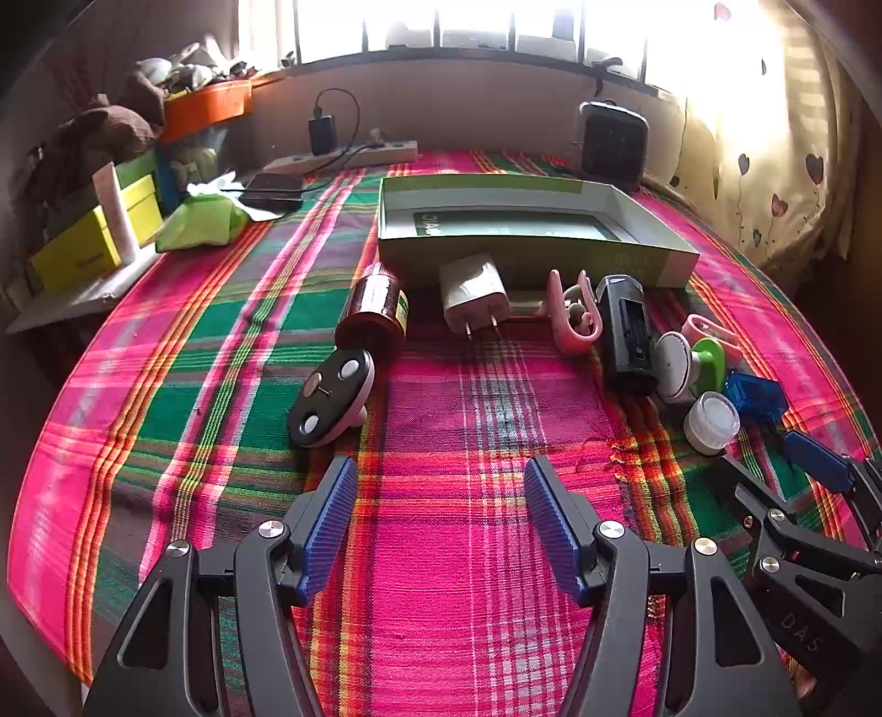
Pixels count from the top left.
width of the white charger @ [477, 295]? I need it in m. 0.03 m
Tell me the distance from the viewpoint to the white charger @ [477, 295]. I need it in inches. 6 in
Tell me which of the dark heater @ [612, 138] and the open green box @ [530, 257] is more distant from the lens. the dark heater
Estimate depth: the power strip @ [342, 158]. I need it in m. 0.43 m
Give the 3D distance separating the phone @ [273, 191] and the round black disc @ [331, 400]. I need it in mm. 322 mm
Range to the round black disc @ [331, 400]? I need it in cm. 12 cm
